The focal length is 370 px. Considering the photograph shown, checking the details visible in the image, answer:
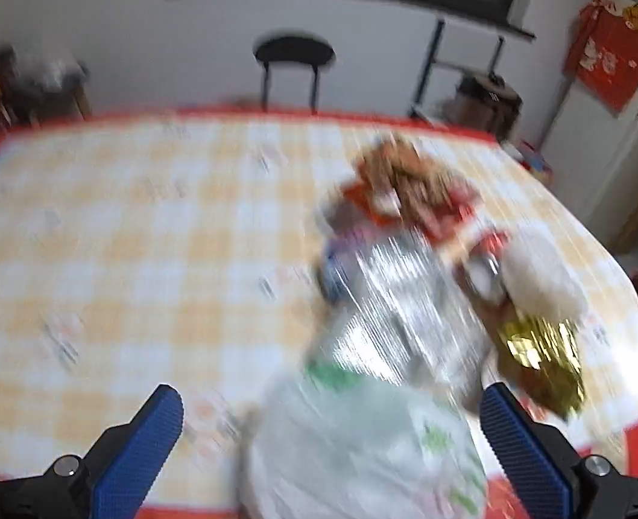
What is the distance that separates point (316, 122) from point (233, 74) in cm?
85.7

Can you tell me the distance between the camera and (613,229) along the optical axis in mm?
1637

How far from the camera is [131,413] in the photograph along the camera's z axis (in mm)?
280

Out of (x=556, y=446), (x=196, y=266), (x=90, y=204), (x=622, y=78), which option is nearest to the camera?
(x=556, y=446)

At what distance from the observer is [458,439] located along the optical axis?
0.726 ft

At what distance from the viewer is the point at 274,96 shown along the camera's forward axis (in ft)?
4.676

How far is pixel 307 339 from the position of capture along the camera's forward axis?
35.6cm

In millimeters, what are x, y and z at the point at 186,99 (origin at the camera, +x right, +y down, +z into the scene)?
(-529, -642, 1320)

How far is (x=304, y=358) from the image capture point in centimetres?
34.1

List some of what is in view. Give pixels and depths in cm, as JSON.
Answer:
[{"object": "silver foil wrapper", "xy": [399, 297], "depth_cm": 33.7}, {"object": "red snack box", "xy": [405, 189], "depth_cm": 38.1}, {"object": "gold foil wrapper", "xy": [544, 358], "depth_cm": 30.8}, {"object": "checked tablecloth", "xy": [91, 261], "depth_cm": 38.8}]

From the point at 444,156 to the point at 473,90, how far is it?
0.848 m

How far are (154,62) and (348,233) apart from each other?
1.230m

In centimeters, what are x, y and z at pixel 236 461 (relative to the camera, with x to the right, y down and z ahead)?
(-7.0, 16.4, 26.7)

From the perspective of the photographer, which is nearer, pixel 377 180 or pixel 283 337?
pixel 283 337

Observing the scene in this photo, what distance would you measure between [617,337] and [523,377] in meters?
0.213

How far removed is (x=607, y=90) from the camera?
120.9 centimetres

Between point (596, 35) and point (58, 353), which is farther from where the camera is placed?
point (596, 35)

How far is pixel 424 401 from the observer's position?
0.248 m
